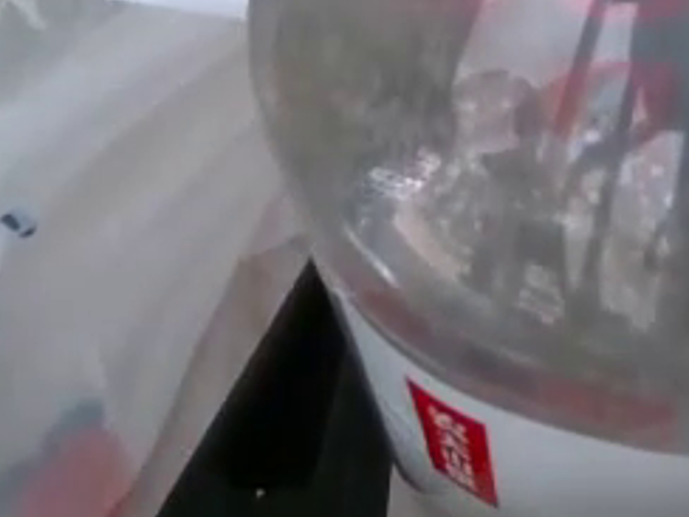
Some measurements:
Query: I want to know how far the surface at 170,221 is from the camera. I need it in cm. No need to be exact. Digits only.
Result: 20
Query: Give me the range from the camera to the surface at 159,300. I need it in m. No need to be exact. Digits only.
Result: 0.20
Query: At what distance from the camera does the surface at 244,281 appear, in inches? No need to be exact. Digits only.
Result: 9
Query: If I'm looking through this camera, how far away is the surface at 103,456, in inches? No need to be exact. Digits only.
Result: 8
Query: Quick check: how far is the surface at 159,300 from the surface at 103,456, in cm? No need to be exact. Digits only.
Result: 3
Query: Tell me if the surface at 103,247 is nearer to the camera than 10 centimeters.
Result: No.
